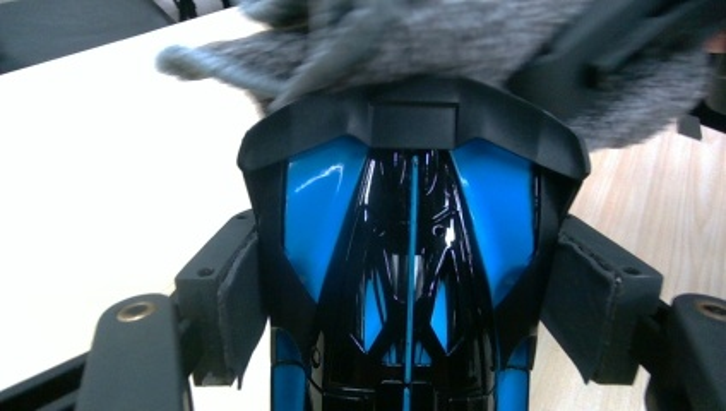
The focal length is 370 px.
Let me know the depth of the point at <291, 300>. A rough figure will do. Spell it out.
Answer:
three inches
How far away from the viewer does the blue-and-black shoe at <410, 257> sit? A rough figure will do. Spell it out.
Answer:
three inches
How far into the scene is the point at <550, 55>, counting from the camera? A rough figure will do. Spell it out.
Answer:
three inches
